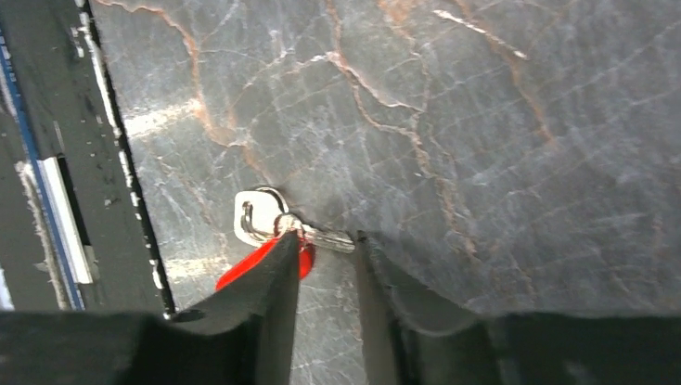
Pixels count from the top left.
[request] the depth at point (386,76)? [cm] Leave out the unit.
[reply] 14.3
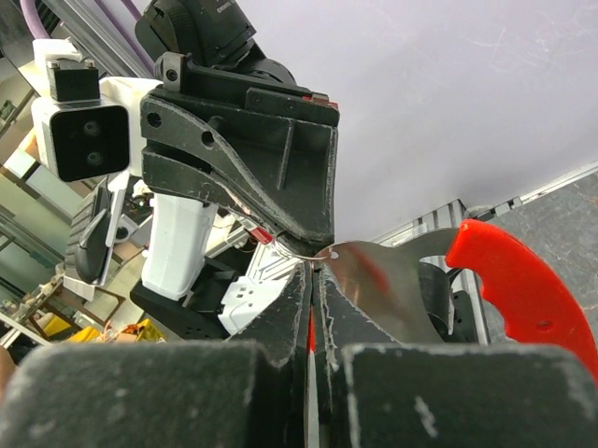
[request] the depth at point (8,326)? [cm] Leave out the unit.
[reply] 319.9
